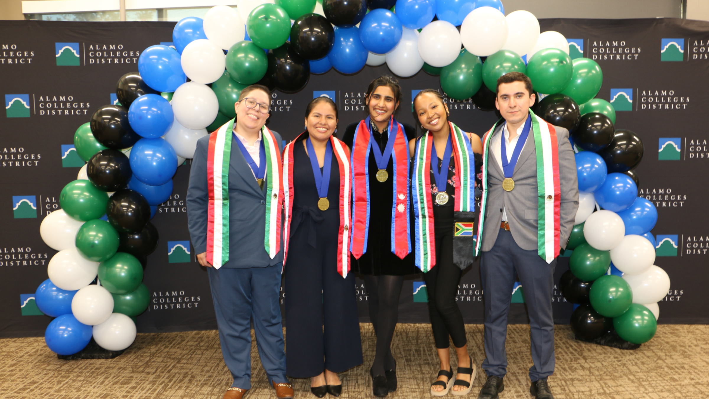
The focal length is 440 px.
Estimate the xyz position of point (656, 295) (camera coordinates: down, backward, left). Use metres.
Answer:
(0.71, -3.25, -2.24)

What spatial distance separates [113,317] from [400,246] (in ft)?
7.25

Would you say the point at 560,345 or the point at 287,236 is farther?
the point at 560,345

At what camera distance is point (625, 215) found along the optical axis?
326 cm

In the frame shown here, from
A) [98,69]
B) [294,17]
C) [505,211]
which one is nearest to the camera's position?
[505,211]

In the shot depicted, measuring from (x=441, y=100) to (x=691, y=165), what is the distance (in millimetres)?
2726

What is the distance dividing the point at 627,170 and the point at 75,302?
159 inches

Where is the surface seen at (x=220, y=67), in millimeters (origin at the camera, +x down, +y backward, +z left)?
(-897, -2973, 909)

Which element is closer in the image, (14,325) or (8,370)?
(8,370)

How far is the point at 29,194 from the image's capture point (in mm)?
3688

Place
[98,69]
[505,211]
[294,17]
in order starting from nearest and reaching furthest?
1. [505,211]
2. [294,17]
3. [98,69]

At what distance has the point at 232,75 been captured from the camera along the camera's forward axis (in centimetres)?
292

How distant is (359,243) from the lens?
8.36ft

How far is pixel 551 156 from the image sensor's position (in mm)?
2336

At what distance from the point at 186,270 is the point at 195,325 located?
0.48 meters

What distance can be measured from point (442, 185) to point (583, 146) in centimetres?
128

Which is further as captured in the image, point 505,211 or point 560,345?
point 560,345

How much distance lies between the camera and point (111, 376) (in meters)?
2.92

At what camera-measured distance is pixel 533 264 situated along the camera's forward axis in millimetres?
2398

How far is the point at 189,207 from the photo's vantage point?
2488mm

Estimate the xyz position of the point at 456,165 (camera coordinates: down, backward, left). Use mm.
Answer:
(-194, -2486, -581)

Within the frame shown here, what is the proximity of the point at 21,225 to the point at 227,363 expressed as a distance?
97.2 inches

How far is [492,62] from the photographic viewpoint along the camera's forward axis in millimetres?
2861
